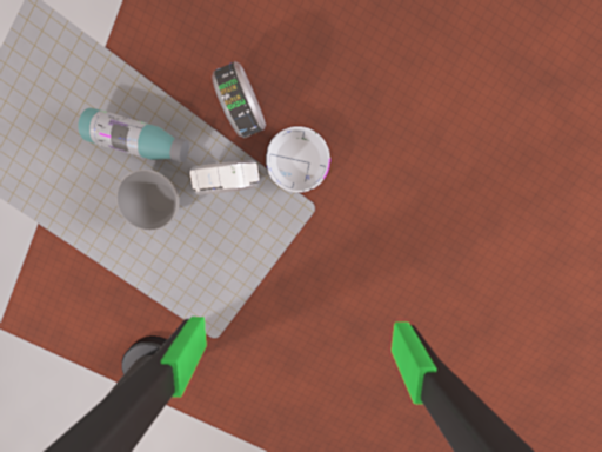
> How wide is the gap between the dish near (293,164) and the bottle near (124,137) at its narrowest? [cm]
11 centimetres
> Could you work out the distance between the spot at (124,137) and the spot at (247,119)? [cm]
17 centimetres
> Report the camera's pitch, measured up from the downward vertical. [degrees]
11 degrees
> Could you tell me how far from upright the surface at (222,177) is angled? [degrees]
80 degrees
